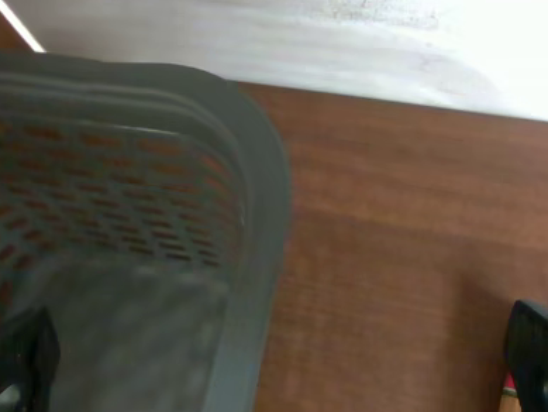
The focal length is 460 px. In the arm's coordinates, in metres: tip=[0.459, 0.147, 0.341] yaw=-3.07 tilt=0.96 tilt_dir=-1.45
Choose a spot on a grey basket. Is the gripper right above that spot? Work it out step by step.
Grey basket: at (62, 182)
Where the gripper would land: (313, 397)
Gap right in the image ≈ -0.167 m
Gap up in the image ≈ 0.126 m
Image right, in the arm's axes = (cos(yaw), sin(yaw)) = (cos(-3.07), sin(-3.07)) = (-0.997, -0.072)
Image up, in the arm's axes = (-sin(yaw), cos(yaw)) = (0.072, -0.997)
Move = gap right * image right + gap up * image up = -0.167 * (-0.997, -0.072) + 0.126 * (0.072, -0.997) = (0.176, -0.114) m
Target = tip + move = (0.459, 0.147) + (0.176, -0.114) = (0.635, 0.033) m
Distance to move = sqrt(0.176^2 + (-0.114)^2) = 0.210 m
Lined up (within 0.02 m)? 0.210 >= 0.02, so no
